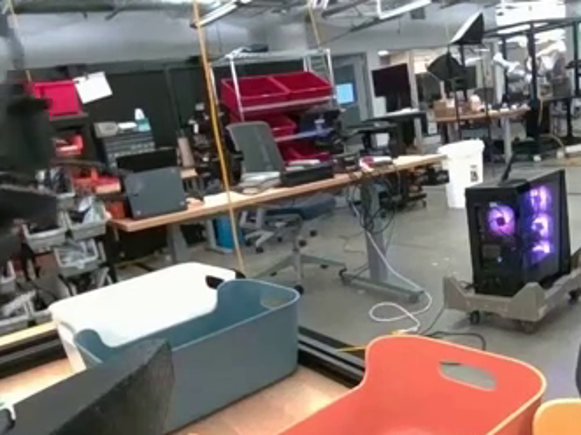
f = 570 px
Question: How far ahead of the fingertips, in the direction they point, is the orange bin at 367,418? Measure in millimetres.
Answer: Around 272 mm

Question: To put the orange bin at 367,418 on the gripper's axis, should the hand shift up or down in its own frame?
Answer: Down

